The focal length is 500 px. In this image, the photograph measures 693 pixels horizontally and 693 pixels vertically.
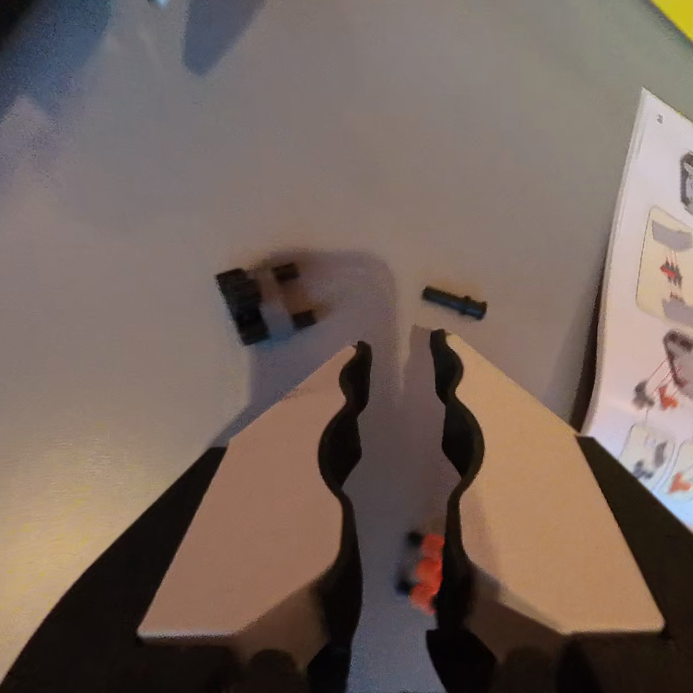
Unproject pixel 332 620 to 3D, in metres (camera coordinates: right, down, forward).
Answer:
(-0.002, 0.041, 0.071)

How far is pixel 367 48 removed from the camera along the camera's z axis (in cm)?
19.2

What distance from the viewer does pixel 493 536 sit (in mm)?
72

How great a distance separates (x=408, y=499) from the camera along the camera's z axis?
169mm

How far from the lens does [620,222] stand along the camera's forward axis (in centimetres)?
20.8

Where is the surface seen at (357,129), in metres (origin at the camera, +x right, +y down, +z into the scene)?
(0.006, -0.076, 0.186)

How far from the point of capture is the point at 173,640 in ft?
0.207

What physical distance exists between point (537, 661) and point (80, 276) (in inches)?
6.00

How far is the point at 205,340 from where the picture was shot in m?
0.162

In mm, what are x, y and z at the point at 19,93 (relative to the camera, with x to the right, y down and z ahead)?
(-90, -70, 161)

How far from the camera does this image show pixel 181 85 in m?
0.173

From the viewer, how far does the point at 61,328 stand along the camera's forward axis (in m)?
0.153

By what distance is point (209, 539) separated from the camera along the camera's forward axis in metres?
0.077

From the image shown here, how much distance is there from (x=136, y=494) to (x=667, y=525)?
13.7 cm
